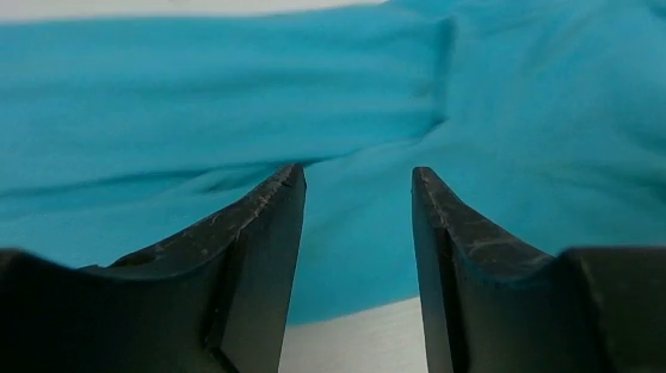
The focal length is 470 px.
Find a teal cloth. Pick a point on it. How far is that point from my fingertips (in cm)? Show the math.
Where the fingertips would meet: pixel (356, 176), depth ≈ 14.9 cm
Teal cloth: pixel (547, 84), depth ≈ 29.8 cm
Ahead = object depth - fingertip depth = 29.8 - 14.9 = 14.9 cm
Right of the fingertips ≈ 11.7 cm
Down from the fingertips ≈ -4.2 cm
Total distance = √(ahead² + right² + down²) = √(14.9² + 11.7² + (-4.2)²) = 19.4 cm
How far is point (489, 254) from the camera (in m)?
0.078
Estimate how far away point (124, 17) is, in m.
0.288
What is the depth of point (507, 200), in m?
0.270
